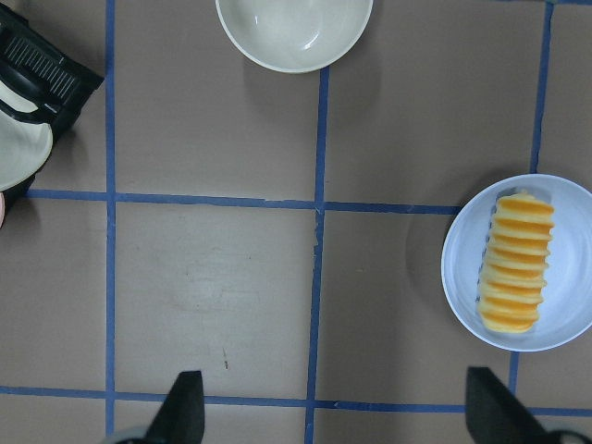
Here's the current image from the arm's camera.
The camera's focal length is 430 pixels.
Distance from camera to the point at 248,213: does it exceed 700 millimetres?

No.

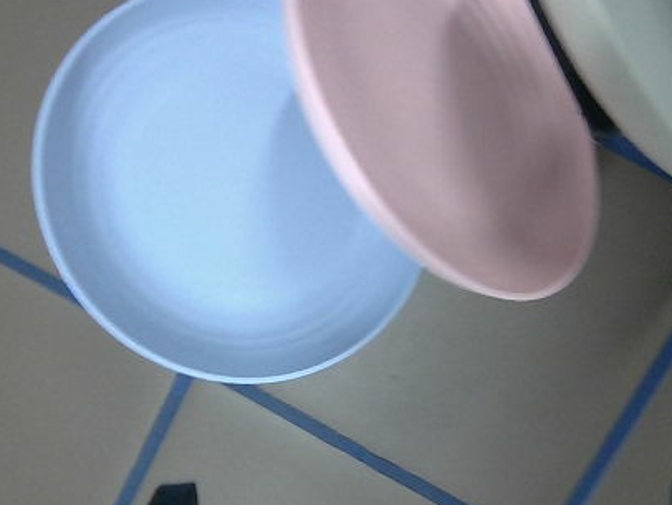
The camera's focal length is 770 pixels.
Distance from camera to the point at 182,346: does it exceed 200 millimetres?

Yes.

